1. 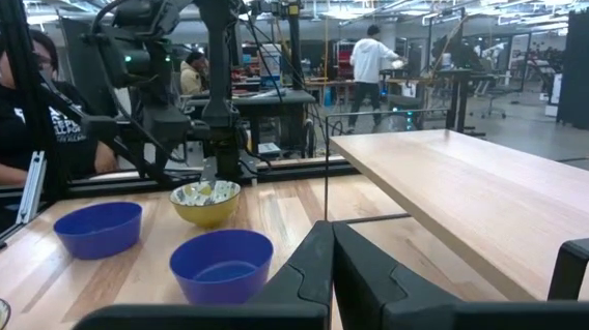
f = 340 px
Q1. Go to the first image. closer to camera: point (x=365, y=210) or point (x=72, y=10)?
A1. point (x=365, y=210)

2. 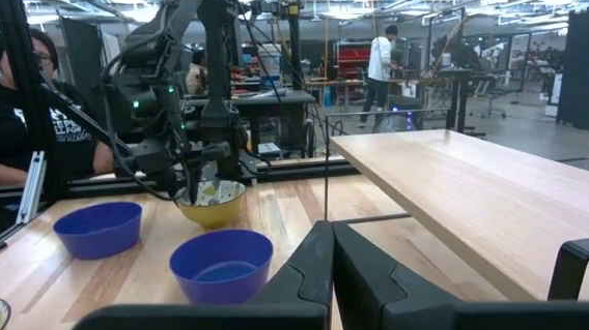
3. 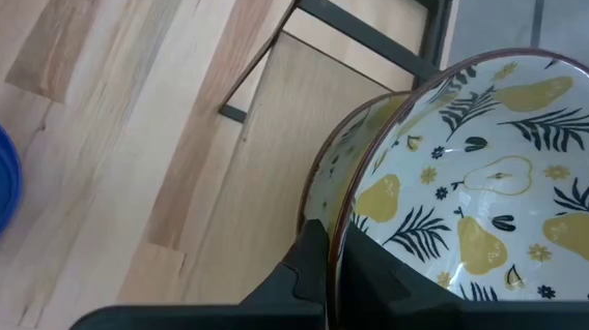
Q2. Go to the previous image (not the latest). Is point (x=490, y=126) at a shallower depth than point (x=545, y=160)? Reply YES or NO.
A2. NO

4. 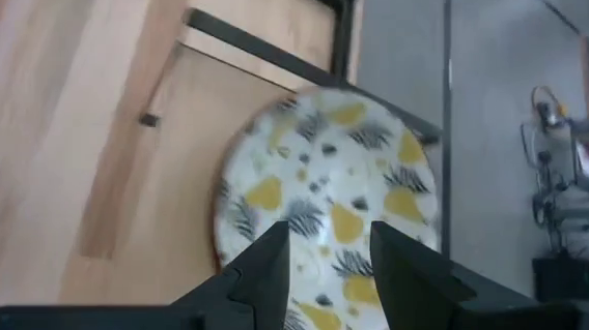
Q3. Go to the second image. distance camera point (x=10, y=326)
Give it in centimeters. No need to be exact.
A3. 35 centimeters

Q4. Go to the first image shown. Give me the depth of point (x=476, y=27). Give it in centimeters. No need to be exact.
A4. 423 centimeters

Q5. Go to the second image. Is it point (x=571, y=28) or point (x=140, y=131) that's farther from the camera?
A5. point (x=571, y=28)

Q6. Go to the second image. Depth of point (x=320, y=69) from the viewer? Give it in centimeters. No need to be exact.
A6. 406 centimeters

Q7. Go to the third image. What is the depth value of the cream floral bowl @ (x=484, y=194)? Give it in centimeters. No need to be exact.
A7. 15 centimeters

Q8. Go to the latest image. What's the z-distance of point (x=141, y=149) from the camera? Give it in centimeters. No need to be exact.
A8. 32 centimeters

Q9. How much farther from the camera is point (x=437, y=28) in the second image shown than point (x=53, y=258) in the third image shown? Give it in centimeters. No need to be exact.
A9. 387 centimeters

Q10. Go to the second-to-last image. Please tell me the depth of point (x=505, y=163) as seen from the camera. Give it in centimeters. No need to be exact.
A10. 15 centimeters

